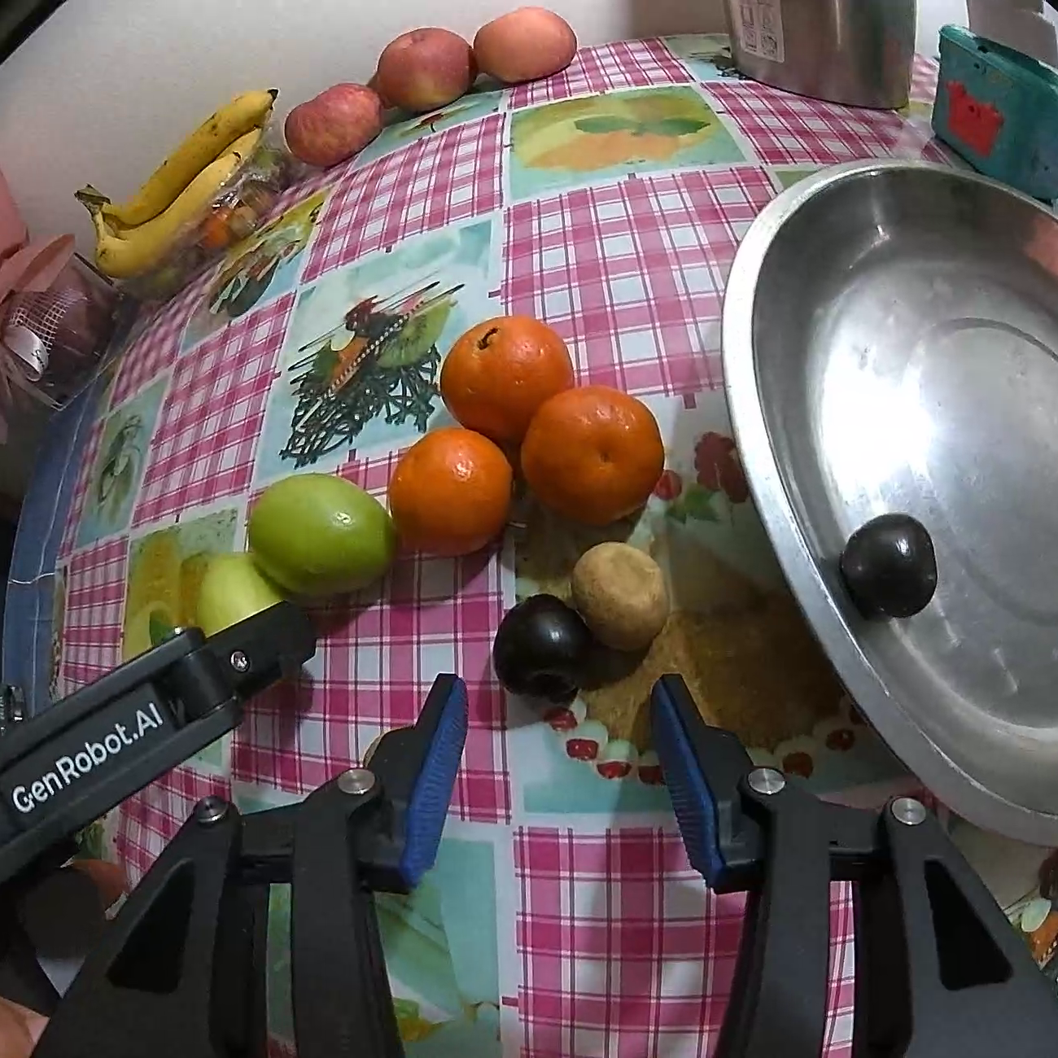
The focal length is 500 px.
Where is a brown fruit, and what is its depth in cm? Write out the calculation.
Position in the image: (620, 598)
Edges: (592, 548), (653, 640)
Size in pixels = √((653 - 592)² + (640 - 548)²) = 110 px
True size ≈ 2.7 cm
Depth = focal length · true size / size in pixels = 500 · 2.7 / 110 = 12.3 cm
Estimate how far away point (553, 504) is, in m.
0.13
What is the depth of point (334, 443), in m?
0.18
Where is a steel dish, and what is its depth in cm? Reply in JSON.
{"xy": [752, 455], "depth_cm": 10.4}
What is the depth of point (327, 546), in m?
0.14
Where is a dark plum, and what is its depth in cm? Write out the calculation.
Position in the image: (541, 646)
Edges: (495, 635), (595, 658)
Size in pixels = √((595 - 495)² + (658 - 635)²) = 103 px
True size ≈ 2.6 cm
Depth = focal length · true size / size in pixels = 500 · 2.6 / 103 = 12.6 cm
